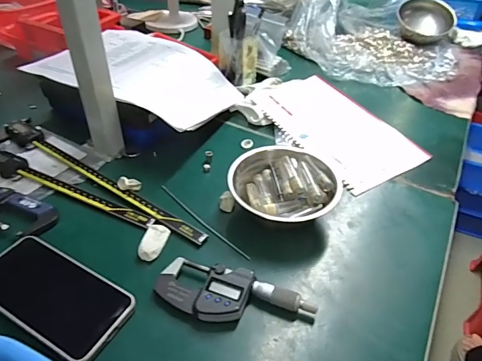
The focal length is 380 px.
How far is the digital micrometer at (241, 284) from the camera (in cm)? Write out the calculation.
Edge pixels: (155, 283), (317, 312)
Physical size ≈ 15.7 cm
Size in the image = √((317 - 155)² + (312 - 283)²) = 165 px
Depth = focal length · physical size / size in the image = 380 · 15.7 / 165 = 36.2 cm
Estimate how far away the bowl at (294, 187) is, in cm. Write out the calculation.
Edge pixels: (227, 185), (343, 185)
Physical size ≈ 13.6 cm
Size in the image = 343 - 227 = 116 px
Depth = focal length · physical size / size in the image = 380 · 13.6 / 116 = 44.6 cm
